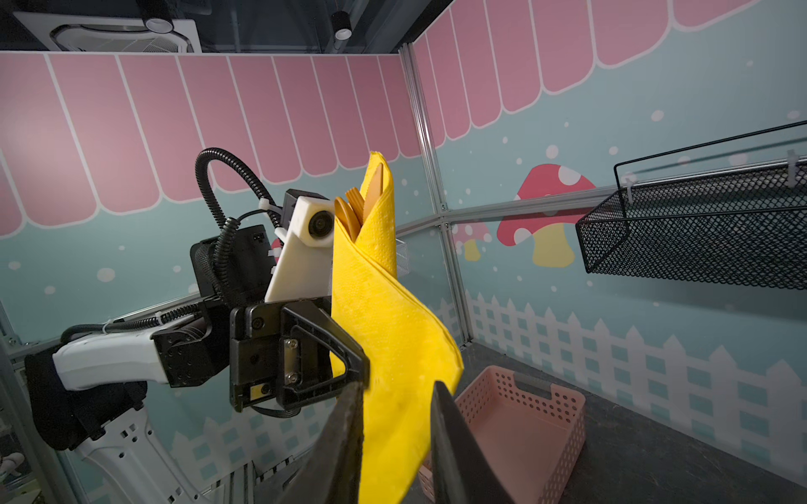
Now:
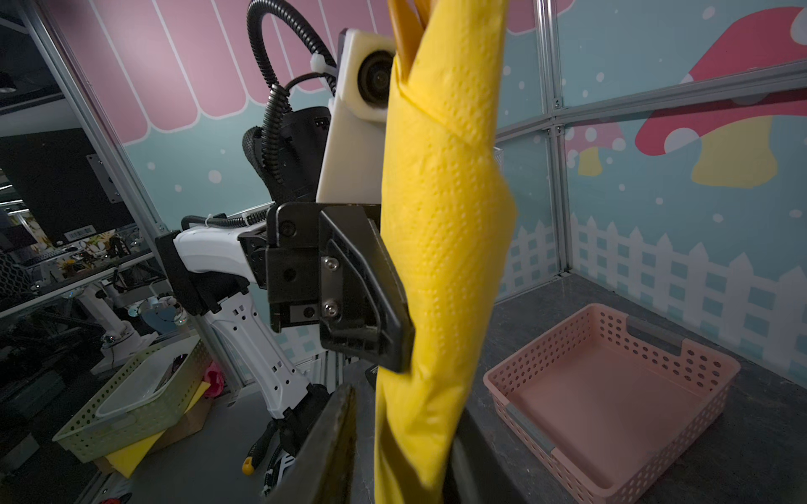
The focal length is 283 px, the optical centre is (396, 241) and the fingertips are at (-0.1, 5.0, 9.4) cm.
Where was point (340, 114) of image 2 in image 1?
[292, 243]
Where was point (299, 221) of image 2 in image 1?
[266, 316]
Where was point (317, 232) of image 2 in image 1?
[280, 322]
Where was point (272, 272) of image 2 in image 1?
[242, 359]
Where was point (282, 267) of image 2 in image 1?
[249, 354]
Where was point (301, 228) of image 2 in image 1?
[267, 321]
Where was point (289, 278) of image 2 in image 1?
[254, 362]
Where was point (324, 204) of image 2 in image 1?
[283, 302]
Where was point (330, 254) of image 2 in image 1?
[292, 336]
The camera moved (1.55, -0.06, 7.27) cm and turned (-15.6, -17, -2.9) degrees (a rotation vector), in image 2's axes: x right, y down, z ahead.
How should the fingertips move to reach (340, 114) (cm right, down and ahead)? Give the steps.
Match in image 1: (292, 243)
Lens distortion: small, but non-square pixels can throw off triangulation
Depth by eye ≈ 13.5 cm
Right of the camera ≈ -2.7 cm
Down from the camera ≈ -5.7 cm
Offset = (right, down, depth) - fingertips = (-2.7, -5.7, 13.5) - (-0.1, 5.0, 9.4) = (-2.6, -10.7, 4.1) cm
Would the fingertips close on that exact spot? no
